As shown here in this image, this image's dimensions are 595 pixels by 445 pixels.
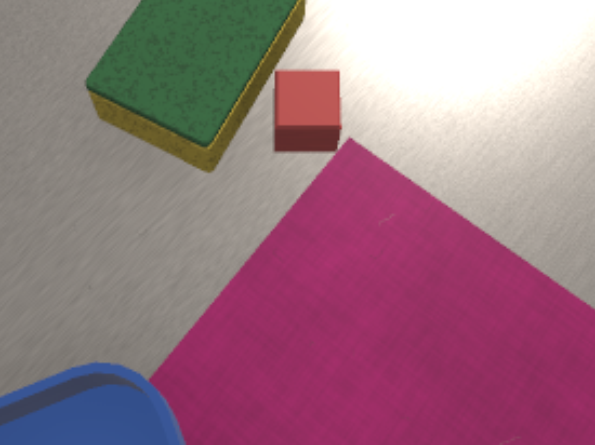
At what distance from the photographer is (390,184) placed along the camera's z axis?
1.475ft

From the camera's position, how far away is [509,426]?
41.5 centimetres

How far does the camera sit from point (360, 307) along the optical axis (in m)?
0.428

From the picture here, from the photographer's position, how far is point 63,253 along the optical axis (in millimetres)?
430

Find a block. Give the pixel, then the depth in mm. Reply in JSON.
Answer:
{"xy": [308, 111], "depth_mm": 424}

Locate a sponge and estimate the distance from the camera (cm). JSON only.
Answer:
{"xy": [200, 48], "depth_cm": 42.4}

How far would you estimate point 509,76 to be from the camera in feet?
1.553
